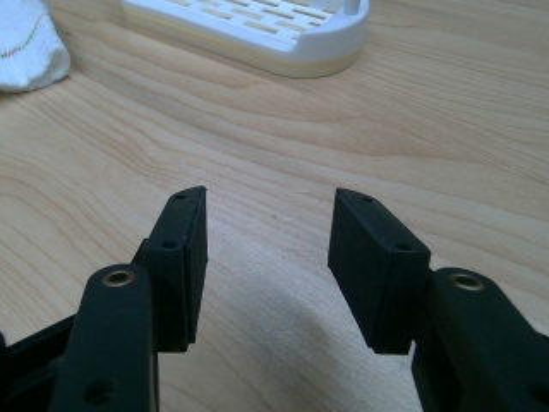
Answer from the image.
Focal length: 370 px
What's the z-distance of the point at [349, 31] from the camera? Round it.
Answer: Its depth is about 19 cm.
Along the viewing direction, how far away is the point at [481, 208]? Round it.
Answer: Roughly 15 cm from the viewpoint.
So how far away from us is the point at [436, 230] in this picture? Round it.
Answer: About 15 cm.
i need the depth for the point at [488, 184]
Round it.
Answer: It's 16 cm away.
does the point at [268, 308] exceed 6.2 cm in distance from the camera
(yes/no)
Answer: Yes.
At what distance from the camera does the point at [529, 191] appear? Round it.
Answer: Depth: 16 cm.
Could you tell me how far apart the point at [95, 167] and the point at [268, 308] really are? Round it.
Answer: The distance is about 10 cm.
What's the depth of the point at [95, 167] in this frame? Round it.
Answer: 16 cm or so.
